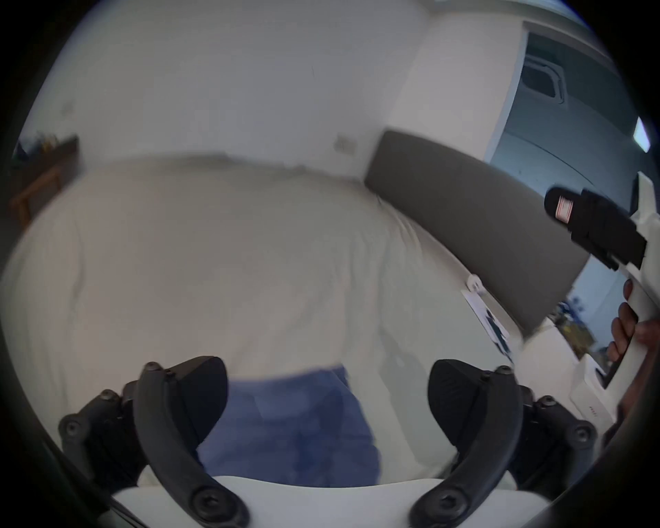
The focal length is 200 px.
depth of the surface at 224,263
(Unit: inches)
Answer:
15.4 in
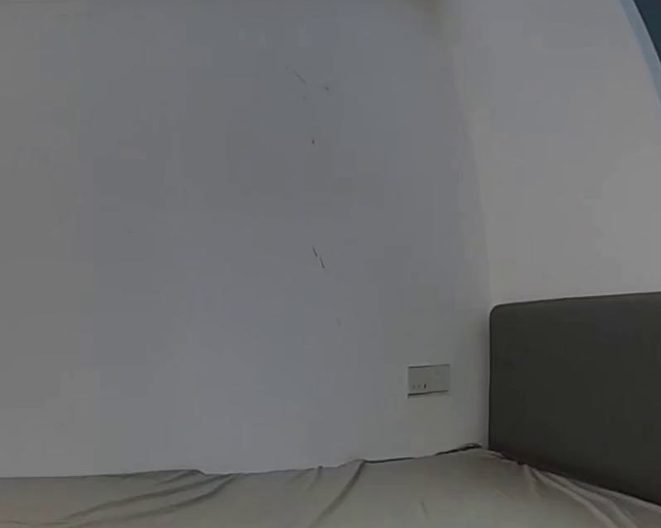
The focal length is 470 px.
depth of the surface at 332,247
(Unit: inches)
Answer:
60.5 in
